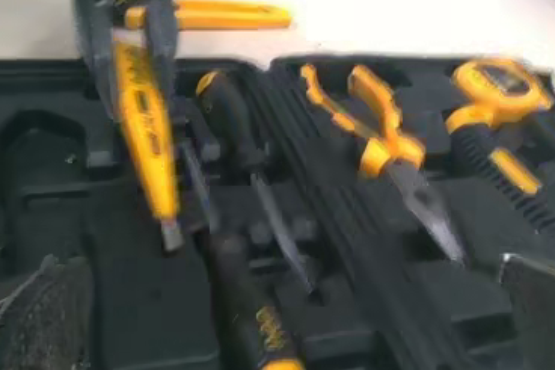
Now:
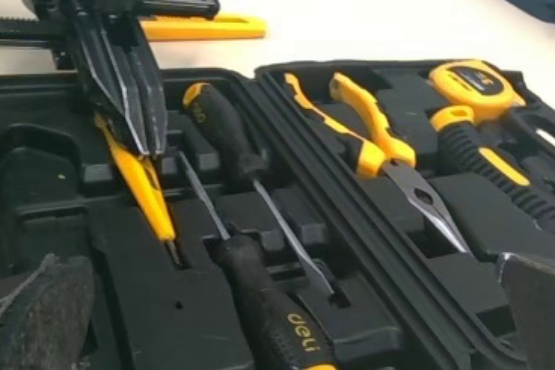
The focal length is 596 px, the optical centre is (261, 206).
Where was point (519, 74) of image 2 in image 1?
[549, 75]
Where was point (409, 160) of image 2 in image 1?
[415, 161]
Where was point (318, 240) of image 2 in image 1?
[307, 237]
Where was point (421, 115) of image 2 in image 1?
[437, 115]
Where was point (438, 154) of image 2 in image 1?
[449, 155]
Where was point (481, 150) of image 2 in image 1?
[492, 154]
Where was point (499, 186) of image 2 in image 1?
[505, 193]
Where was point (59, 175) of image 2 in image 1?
[67, 159]
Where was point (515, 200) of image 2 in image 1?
[519, 208]
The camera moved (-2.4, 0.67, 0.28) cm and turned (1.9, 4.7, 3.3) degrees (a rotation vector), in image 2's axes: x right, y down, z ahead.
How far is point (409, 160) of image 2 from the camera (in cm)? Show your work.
Match in image 1: (415, 161)
Lens distortion: small
Without the rotation = (415, 161) rotated by (-1.9, -4.7, -3.3) degrees = (361, 174)
Shift in x = 361 - 409 = -48 px
Pixels from centre = 361 - 261 = 100 px
Depth = (focal length * move right - pixels from centre * move ahead) / shift = (596 * (-2.4) - 100 * 0.28) / (-48) = (-1430.4 - 28) / (-48) = -1458.4 / (-48) = 30.4 cm
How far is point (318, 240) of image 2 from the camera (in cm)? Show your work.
Match in image 1: (307, 237)
Lens distortion: small
Without the rotation = (307, 237) rotated by (-1.9, -4.7, -3.3) degrees = (260, 255)
Shift in x = 260 - 318 = -58 px
Pixels from centre = 260 - 261 = -1 px
Depth = (focal length * move right - pixels from centre * move ahead) / shift = (596 * (-2.4) - (-1) * 0.28) / (-58) = (-1430.4 - (-0.28)) / (-58) = -1430.12 / (-58) = 24.7 cm
